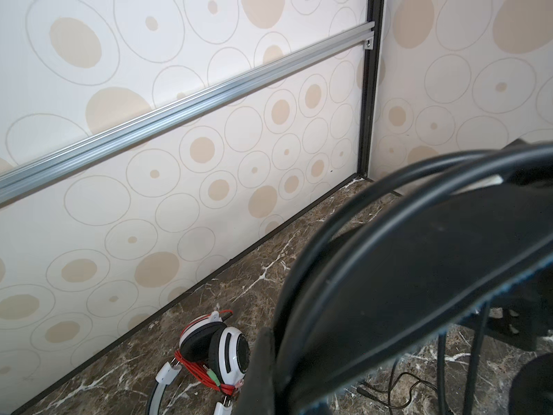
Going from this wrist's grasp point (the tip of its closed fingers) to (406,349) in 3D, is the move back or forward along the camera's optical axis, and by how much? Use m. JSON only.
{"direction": "back", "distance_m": 0.041}

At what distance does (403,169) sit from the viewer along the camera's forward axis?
0.086 metres

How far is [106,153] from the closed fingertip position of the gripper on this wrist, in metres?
0.447

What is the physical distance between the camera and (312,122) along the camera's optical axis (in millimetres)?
683

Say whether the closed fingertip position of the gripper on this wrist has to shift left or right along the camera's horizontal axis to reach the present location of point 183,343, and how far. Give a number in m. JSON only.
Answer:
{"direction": "left", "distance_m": 0.188}

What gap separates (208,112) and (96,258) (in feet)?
1.250

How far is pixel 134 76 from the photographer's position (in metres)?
0.405

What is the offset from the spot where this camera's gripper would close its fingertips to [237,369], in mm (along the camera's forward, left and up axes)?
(342, 72, -232)

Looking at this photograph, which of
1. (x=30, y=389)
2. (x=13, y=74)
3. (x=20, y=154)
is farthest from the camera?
(x=30, y=389)

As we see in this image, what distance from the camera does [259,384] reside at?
63 millimetres

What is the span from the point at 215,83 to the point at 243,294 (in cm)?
47.5

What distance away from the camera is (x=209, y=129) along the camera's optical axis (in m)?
0.522

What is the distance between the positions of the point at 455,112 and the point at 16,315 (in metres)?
1.059

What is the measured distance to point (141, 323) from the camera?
0.637 metres

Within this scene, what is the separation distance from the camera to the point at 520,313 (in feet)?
0.581

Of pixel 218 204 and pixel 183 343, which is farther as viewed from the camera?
pixel 218 204

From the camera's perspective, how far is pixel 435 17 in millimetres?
523

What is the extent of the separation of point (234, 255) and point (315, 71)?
1.787ft

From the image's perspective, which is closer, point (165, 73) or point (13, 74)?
point (13, 74)

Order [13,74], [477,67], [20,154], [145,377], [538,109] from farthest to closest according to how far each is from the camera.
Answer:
[477,67] > [538,109] > [20,154] > [13,74] > [145,377]

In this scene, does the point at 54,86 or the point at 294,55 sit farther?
the point at 294,55

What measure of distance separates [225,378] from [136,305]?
0.338 meters

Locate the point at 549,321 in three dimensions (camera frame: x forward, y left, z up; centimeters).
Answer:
(16.9, -20.2, -7.9)

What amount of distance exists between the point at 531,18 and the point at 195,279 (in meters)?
0.913

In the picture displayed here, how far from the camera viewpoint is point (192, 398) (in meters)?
0.478

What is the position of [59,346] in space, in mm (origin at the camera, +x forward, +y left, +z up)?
(544, 502, -301)

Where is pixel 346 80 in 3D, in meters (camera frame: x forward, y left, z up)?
(0.680, -0.207, 0.349)
